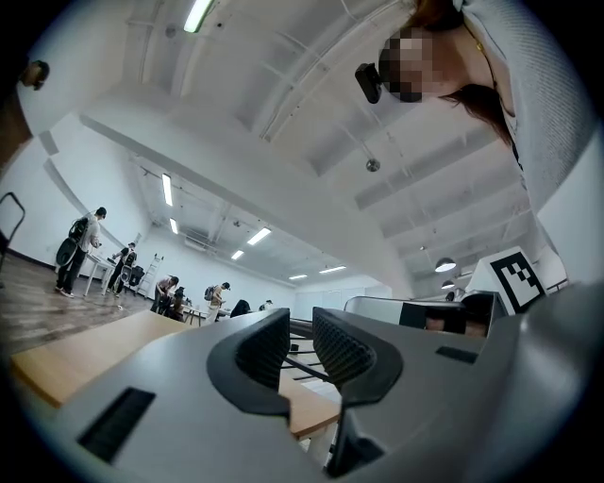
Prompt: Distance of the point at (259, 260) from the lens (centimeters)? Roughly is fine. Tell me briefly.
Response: Estimated at 678 cm.

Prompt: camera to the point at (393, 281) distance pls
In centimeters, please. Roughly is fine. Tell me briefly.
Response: About 418 cm.

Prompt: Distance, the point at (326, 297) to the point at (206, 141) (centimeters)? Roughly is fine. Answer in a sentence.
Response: They're about 641 cm apart.

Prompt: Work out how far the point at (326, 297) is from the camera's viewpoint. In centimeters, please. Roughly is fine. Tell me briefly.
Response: Looks like 601 cm.

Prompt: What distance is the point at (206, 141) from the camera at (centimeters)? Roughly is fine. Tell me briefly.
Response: Approximately 147 cm.

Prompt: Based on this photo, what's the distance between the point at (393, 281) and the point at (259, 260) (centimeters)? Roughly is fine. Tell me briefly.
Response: roughly 576 cm

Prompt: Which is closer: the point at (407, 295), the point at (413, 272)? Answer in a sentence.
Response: The point at (407, 295) sits closer.

